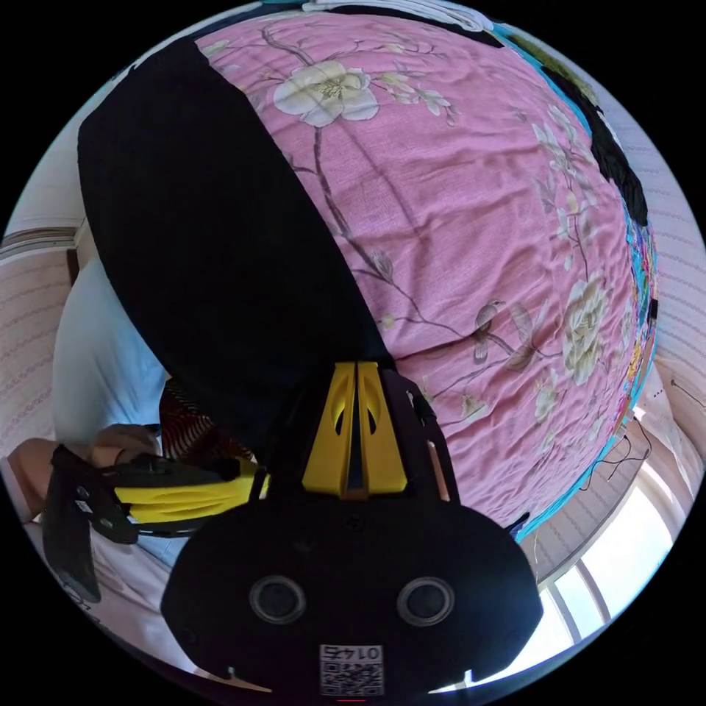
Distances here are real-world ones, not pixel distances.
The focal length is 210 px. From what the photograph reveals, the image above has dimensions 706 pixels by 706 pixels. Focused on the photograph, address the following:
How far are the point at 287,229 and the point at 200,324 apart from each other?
96 mm

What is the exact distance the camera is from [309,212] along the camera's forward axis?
0.118m

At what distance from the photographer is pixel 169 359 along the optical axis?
13.4 cm

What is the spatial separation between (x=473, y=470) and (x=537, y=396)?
5.00 inches

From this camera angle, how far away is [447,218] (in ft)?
0.415

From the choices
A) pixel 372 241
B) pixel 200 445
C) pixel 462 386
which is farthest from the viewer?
pixel 200 445

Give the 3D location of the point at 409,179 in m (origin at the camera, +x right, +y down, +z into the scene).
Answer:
(0.039, -0.131, 0.113)

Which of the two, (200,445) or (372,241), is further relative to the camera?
(200,445)

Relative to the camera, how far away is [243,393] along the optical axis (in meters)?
0.155

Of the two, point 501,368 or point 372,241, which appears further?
point 501,368

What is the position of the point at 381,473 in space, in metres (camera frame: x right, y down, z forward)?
(0.009, 0.037, 0.061)

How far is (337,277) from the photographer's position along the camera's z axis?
0.136 m

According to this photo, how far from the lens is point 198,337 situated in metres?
0.134

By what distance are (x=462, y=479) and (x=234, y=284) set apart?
1.068 ft

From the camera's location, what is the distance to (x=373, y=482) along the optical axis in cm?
5.9

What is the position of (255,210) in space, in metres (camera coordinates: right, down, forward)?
(-0.069, -0.103, 0.111)

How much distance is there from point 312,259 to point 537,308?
0.757ft

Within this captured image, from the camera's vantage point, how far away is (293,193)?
0.364 ft

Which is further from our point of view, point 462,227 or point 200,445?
point 200,445

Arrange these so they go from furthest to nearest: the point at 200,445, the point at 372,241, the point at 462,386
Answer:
1. the point at 200,445
2. the point at 462,386
3. the point at 372,241

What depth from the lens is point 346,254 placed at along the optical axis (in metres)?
0.130

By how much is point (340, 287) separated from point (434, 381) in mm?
110

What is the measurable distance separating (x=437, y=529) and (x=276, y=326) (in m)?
0.145
